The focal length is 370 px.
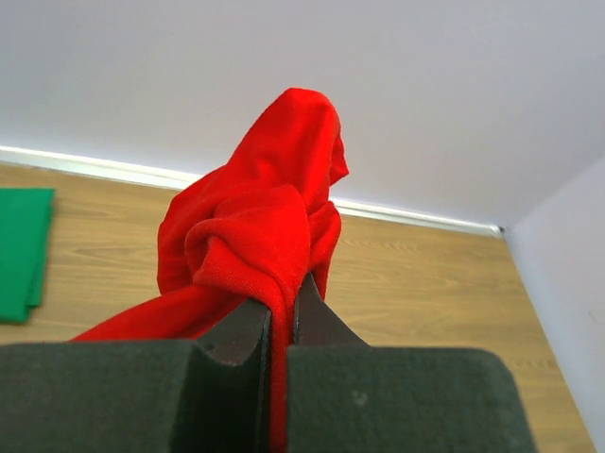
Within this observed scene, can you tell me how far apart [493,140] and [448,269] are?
10.47 inches

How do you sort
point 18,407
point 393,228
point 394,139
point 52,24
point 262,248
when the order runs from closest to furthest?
point 18,407, point 262,248, point 52,24, point 394,139, point 393,228

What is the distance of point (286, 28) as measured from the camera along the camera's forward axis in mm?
483

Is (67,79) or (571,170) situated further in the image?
(571,170)

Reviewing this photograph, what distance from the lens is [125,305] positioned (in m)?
0.524

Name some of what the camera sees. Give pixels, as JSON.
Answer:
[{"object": "red cloth", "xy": [269, 226]}]

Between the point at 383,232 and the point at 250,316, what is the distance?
2.265ft

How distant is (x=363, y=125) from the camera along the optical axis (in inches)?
24.54

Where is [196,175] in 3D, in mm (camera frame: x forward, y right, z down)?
(689, -203, -106)

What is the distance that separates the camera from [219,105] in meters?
0.573

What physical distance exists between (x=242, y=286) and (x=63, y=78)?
57.7 centimetres

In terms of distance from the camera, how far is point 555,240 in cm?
79.7

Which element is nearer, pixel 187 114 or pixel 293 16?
pixel 293 16

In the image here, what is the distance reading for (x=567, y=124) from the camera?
64.9 cm

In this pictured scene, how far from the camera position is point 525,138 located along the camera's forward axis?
0.671m

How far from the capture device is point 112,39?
481mm

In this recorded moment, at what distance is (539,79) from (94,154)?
0.741m

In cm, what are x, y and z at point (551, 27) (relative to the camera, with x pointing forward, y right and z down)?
(50.6, 34.0, -28.2)
